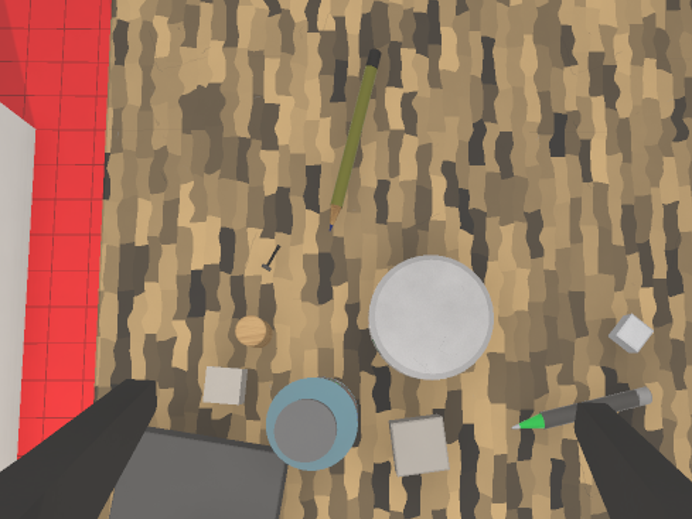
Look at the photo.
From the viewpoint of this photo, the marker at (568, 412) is 48.7 centimeters away.
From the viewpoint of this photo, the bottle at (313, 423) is 34.3 centimeters away.
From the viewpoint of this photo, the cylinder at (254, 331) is 47.4 centimeters away.
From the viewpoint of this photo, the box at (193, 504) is 46.1 centimeters away.
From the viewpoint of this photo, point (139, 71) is 54.5 centimeters away.
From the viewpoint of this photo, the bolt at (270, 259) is 51.5 centimeters away.
